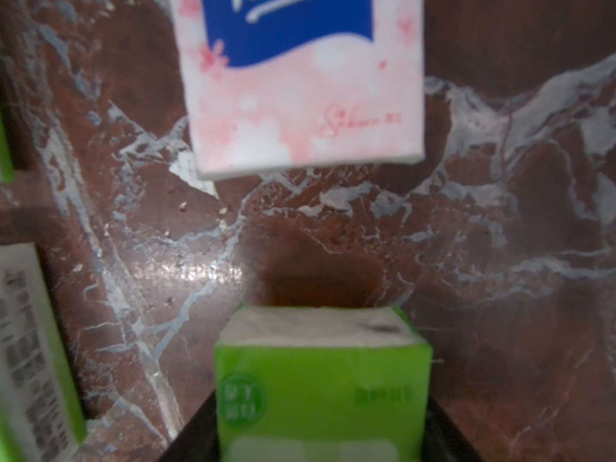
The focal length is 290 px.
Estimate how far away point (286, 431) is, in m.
0.066
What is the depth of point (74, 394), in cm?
10.8
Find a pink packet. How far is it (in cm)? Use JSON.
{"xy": [303, 75], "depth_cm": 5.8}
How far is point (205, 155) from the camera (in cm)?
6.4
